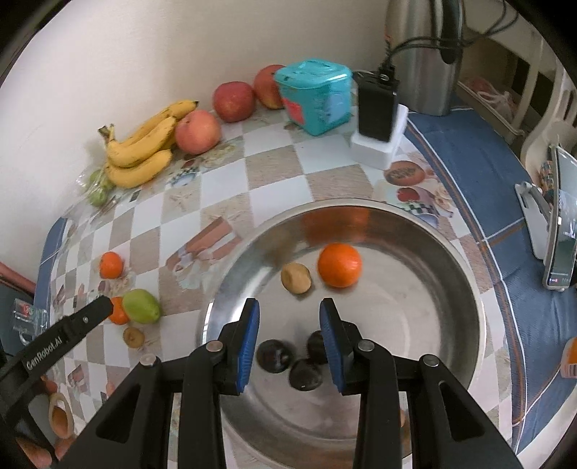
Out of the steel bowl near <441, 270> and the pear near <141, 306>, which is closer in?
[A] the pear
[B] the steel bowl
B
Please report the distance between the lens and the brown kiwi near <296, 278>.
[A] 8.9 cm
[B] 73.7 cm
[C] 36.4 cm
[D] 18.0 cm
D
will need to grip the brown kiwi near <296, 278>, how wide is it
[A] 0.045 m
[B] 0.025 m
B
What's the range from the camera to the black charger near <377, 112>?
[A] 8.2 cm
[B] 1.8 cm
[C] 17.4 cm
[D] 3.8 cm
C
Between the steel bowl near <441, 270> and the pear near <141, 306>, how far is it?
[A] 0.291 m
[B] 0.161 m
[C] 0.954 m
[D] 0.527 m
A
